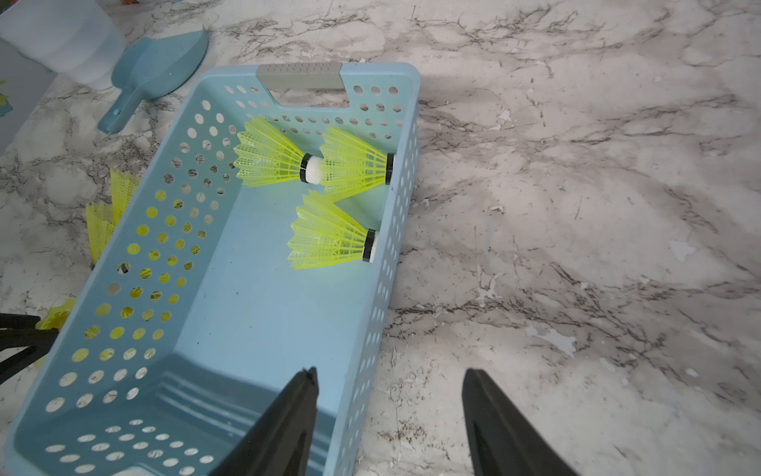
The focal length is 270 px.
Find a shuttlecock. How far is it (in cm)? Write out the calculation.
Position in the image: (331, 240)
Edges: (331, 202), (331, 264)
Span in pixels = 264 − 202 = 62 px
Actual span ≈ 4.7 cm
Distance = focal length × actual span ÷ span in pixels = 270 × 4.7 ÷ 62 = 20.5 cm
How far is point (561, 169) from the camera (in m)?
0.228
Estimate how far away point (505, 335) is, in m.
0.197
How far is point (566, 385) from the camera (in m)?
0.180
